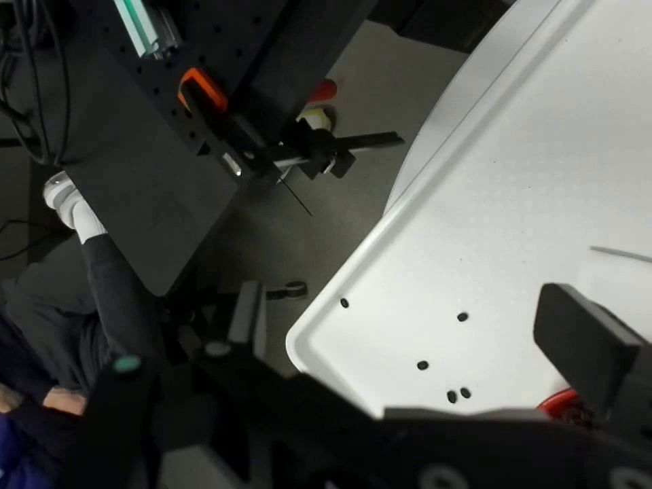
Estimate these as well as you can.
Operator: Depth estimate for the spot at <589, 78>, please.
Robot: About 39.0 cm
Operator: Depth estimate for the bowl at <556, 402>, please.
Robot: About 42.8 cm
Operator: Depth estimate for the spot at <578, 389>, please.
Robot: About 14.0 cm
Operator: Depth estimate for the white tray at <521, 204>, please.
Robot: About 43.9 cm
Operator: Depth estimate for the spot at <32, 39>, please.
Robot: About 47.7 cm
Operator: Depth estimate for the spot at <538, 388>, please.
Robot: About 47.2 cm
